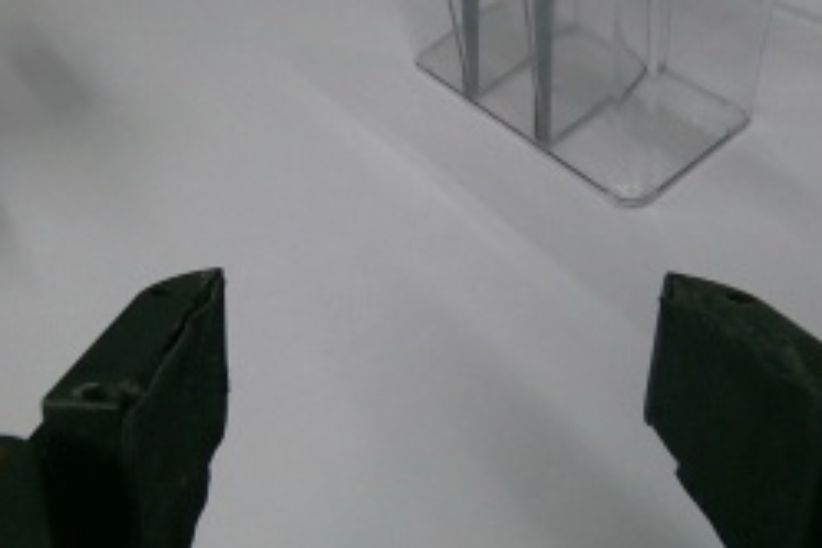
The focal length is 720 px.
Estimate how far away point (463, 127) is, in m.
0.281
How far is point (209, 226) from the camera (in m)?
0.288
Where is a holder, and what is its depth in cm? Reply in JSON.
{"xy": [595, 51], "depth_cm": 19.9}
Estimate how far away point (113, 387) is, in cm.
6.9
